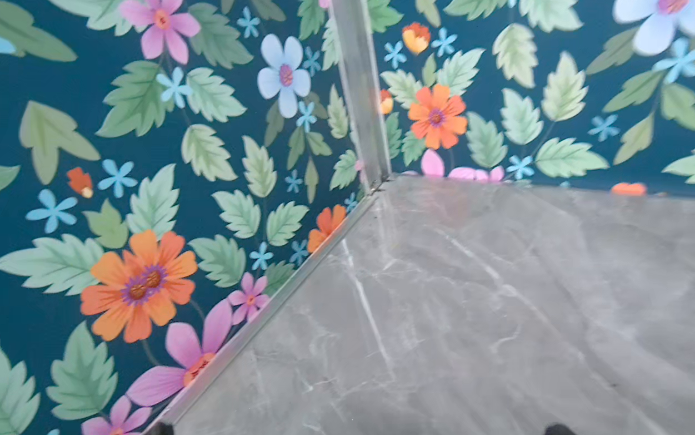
Input: Depth of point (686, 40) from the viewer? No need to be exact. Reply in plain English.
Output: I'd estimate 14 in.
Input: How far is point (545, 235) away from point (229, 114)? No need to be exact. Reply in plain English.
Output: The distance is about 14 in.
Input: How far off is point (335, 386) from whoever took this picture? No need to be exact. Reply in plain English.
Output: Roughly 12 in from the viewpoint.
Input: Please report the distance between the lens and point (545, 235). No need to be exact. Reply in plain English.
Output: About 15 in from the camera.
Input: So how far away from us is point (207, 339) in this picture? No need to be exact. Reply in plain English.
Output: 16 in or so.
Input: please estimate depth for point (229, 114)
No need to be exact. Reply in plain English.
Output: 16 in from the camera.
